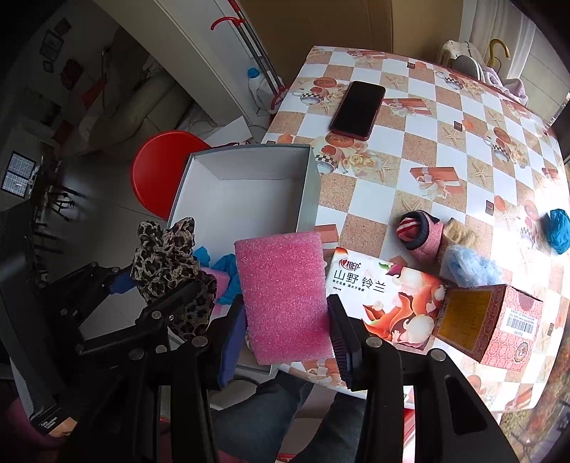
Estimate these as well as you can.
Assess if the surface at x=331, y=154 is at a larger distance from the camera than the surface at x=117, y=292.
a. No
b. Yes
b
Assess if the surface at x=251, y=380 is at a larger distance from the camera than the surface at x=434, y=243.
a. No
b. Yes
b
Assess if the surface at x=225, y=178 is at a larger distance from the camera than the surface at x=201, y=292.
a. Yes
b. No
a
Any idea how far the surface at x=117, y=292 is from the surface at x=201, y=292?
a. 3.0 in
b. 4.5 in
a
